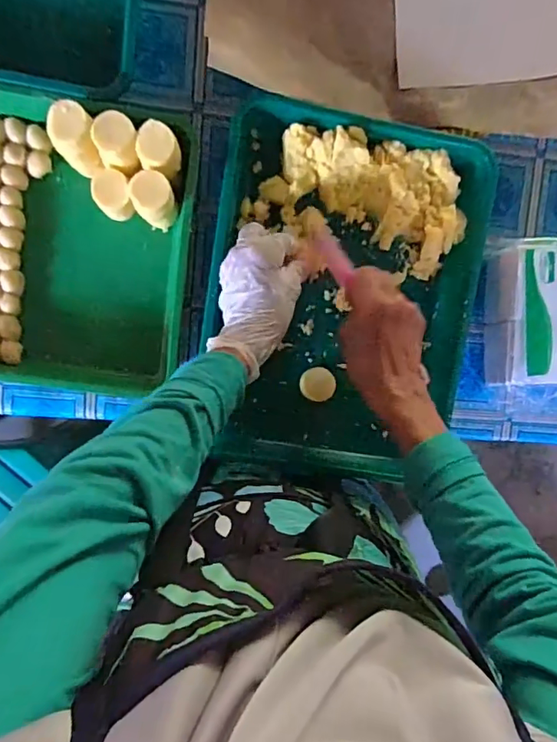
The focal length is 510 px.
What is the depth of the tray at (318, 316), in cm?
54.3
